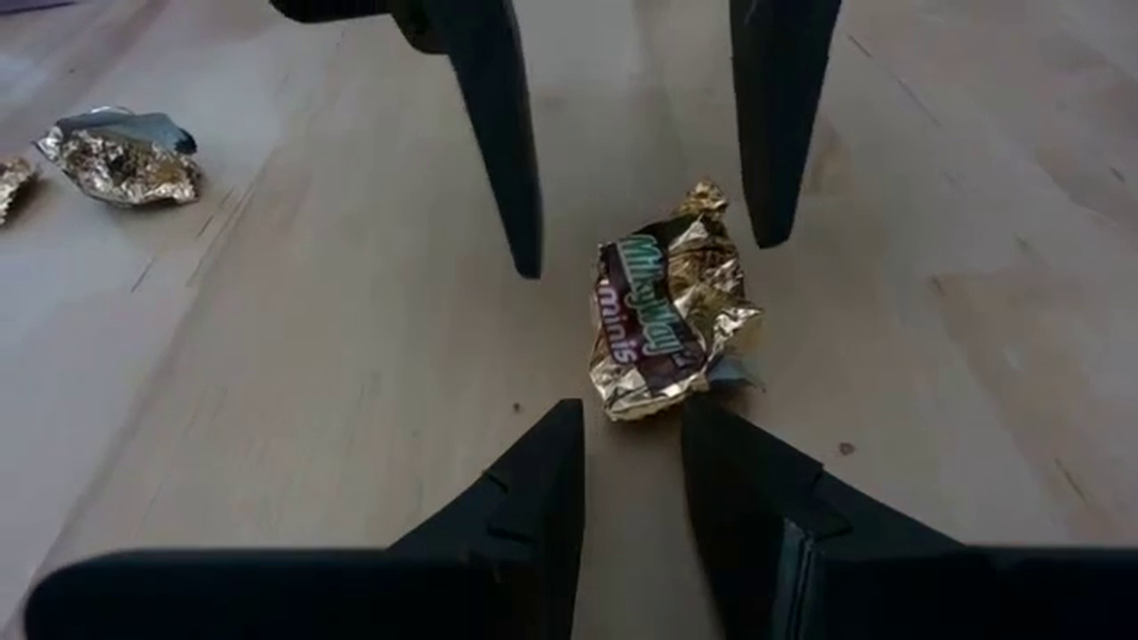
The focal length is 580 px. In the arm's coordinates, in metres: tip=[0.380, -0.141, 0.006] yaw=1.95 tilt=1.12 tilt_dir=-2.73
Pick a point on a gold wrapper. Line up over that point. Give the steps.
Gold wrapper: at (678, 320)
Spot straight below the gripper: (626, 425)
Gap right in the image ~ 0.010 m
Gap up in the image ~ 0.015 m
Image right, in the arm's axes = (cos(yaw), sin(yaw)) = (cos(1.95), sin(1.95)) = (-0.370, 0.929)
Image up, in the arm's axes = (-sin(yaw), cos(yaw)) = (-0.929, -0.370)
Move = gap right * image right + gap up * image up = 0.010 * (-0.370, 0.929) + 0.015 * (-0.929, -0.370) = (-0.018, 0.004) m
Target = tip + move = (0.380, -0.141) + (-0.018, 0.004) = (0.362, -0.137) m
Distance to move = sqrt((-0.018)**2 + 0.004**2) = 0.018 m
Lined up to begin with (within 0.02 m)? 0.018 < 0.02, so yes
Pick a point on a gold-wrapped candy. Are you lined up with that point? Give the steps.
Gold-wrapped candy: at (120, 152)
Spot straight below the gripper: (626, 425)
Gap right in the image ~ -0.156 m
Gap up in the image ~ 0.104 m
Image right, in the arm's axes = (cos(yaw), sin(yaw)) = (cos(1.95), sin(1.95)) = (-0.370, 0.929)
Image up, in the arm's axes = (-sin(yaw), cos(yaw)) = (-0.929, -0.370)
Move = gap right * image right + gap up * image up = -0.156 * (-0.370, 0.929) + 0.104 * (-0.929, -0.370) = (-0.039, -0.183) m
Target = tip + move = (0.380, -0.141) + (-0.039, -0.183) = (0.341, -0.324) m
Distance to move = sqrt((-0.039)**2 + (-0.183)**2) = 0.187 m
Lined up (within 0.02 m)? 0.187 >= 0.02, so no
